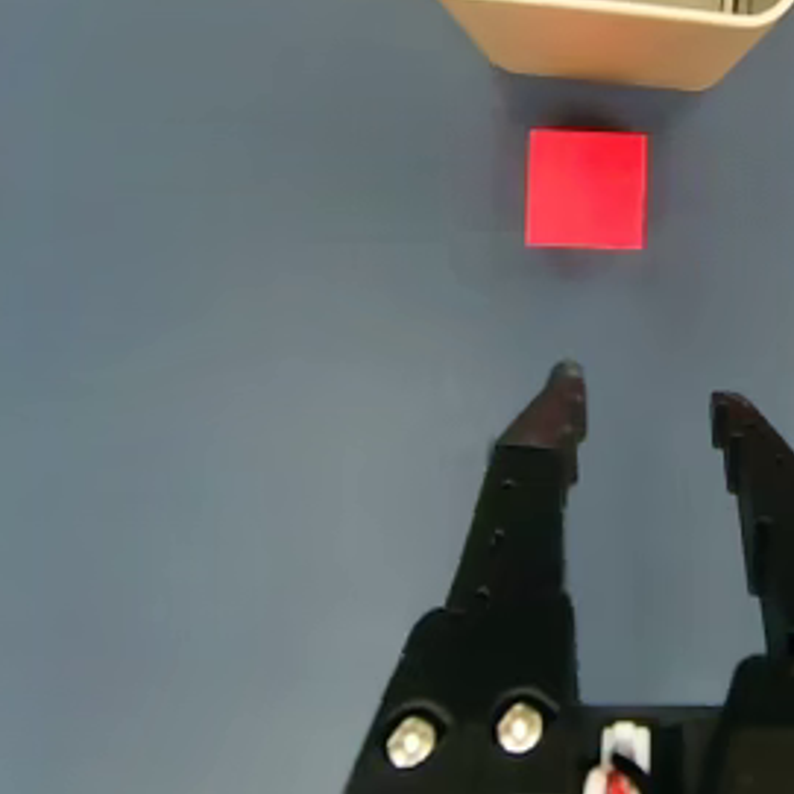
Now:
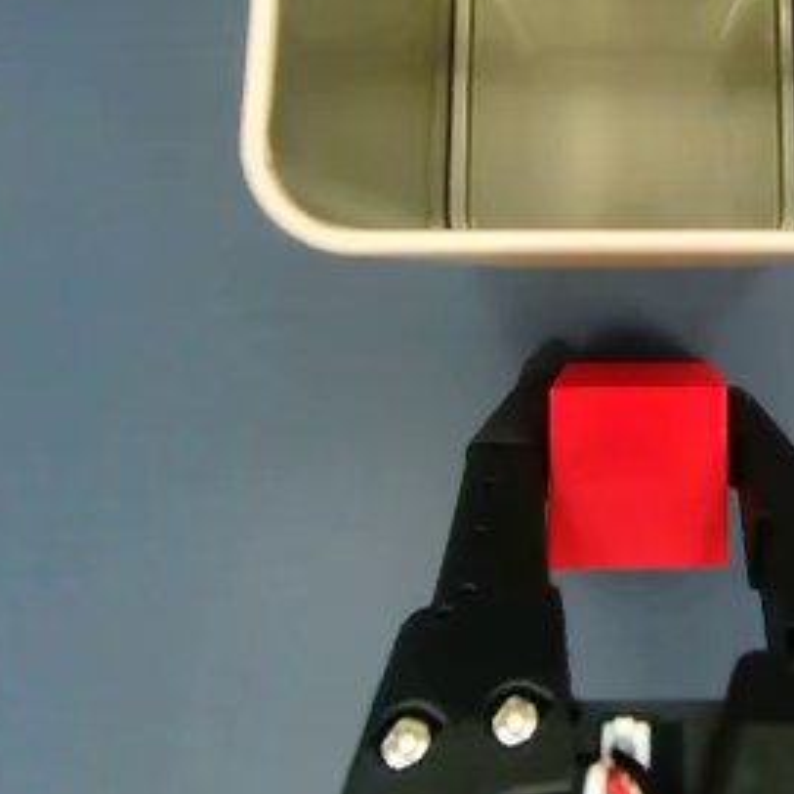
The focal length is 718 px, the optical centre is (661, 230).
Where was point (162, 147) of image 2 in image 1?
out of view
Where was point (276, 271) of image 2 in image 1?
[320, 11]
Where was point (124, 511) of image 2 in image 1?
[204, 181]
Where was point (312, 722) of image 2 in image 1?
[346, 337]
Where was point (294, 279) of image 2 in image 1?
[334, 20]
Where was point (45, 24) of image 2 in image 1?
out of view
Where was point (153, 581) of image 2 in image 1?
[228, 233]
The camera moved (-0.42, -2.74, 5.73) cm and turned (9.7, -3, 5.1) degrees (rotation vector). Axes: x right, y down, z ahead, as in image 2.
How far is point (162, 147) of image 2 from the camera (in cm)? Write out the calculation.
In image 1: out of view, so can't triangulate
Depth ≈ 16.5 cm
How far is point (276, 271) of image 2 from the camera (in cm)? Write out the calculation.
In image 1: (320, 11)
Lens distortion: small
With the camera's turn undone = (320, 11) rotated by (-9.7, 3, -5.1) degrees = (363, 169)
Shift in y = 169 − 271 = -102 px
Pixels from centre = 169 − 230 = -61 px
Depth = (focal length × move down − pixels from centre × move ahead) ÷ shift = (718 × (-2.74) − (-61) × 5.73) ÷ (-102) = (-1967.32 − (-349.53)) ÷ (-102) = -1617.79 ÷ (-102) = 15.9 cm
